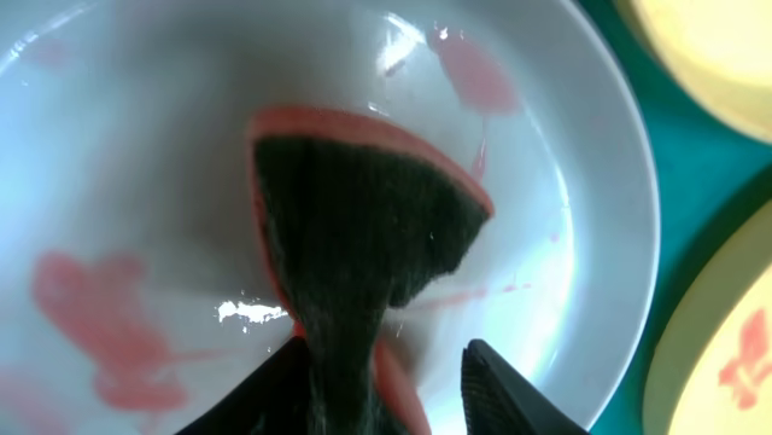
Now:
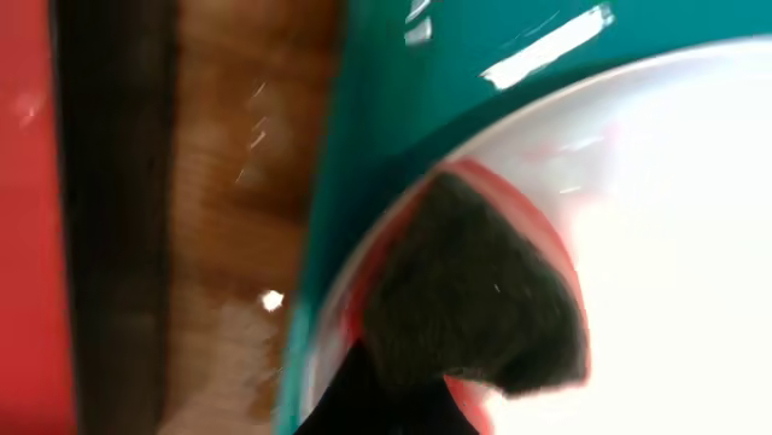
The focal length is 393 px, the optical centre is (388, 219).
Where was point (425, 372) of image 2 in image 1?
on the gripper
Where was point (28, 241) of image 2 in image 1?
out of view
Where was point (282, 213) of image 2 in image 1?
out of view
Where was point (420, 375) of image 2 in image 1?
on the gripper
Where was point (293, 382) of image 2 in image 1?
out of view
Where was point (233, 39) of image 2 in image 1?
out of view
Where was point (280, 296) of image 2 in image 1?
out of view
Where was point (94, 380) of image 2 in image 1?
out of view
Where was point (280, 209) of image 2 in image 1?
out of view
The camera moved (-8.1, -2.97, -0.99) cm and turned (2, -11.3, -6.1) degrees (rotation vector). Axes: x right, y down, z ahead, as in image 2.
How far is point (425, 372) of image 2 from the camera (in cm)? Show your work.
In image 1: it moves with the camera, so can't triangulate
Depth by eye ~ 7.4 cm
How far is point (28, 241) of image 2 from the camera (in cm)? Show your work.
In image 1: out of view, so can't triangulate
Depth by eye ~ 10.9 cm
